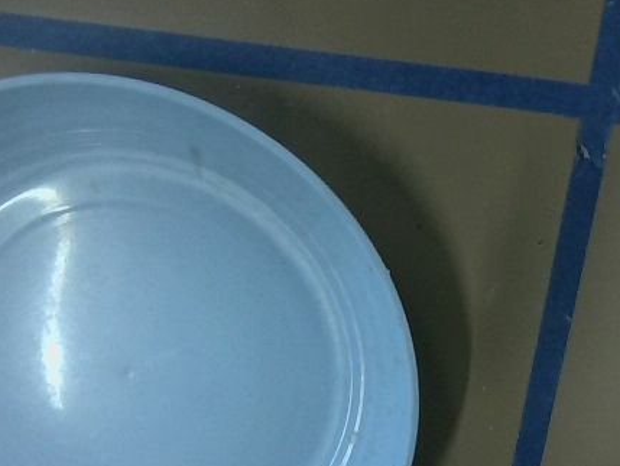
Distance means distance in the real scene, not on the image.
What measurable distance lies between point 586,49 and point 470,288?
0.082m

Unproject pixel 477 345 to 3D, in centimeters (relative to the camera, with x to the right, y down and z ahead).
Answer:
(5.7, 3.8, 22.2)

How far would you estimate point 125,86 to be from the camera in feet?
0.651

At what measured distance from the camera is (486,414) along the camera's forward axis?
227mm

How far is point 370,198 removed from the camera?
0.218 m

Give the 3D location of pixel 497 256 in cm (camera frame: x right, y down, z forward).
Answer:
(6.1, 0.8, 21.5)

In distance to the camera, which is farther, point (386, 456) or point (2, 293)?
point (2, 293)

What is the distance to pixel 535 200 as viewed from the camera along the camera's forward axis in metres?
0.210

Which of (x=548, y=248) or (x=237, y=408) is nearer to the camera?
(x=548, y=248)

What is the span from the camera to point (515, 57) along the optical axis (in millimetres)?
203

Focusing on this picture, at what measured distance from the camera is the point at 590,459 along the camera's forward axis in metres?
0.225

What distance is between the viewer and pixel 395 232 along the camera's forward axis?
21.9 centimetres

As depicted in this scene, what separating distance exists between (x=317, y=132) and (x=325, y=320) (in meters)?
0.061

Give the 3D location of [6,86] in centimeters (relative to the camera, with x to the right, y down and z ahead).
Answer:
(-8.5, -4.1, 20.0)

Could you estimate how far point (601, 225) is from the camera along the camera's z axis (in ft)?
0.685

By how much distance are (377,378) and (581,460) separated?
0.263 ft

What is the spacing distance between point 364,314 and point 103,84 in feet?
0.337

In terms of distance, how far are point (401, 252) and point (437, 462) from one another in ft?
0.256

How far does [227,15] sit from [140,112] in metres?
0.040

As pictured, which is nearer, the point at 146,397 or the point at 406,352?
the point at 406,352

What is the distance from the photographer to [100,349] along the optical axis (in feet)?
0.777
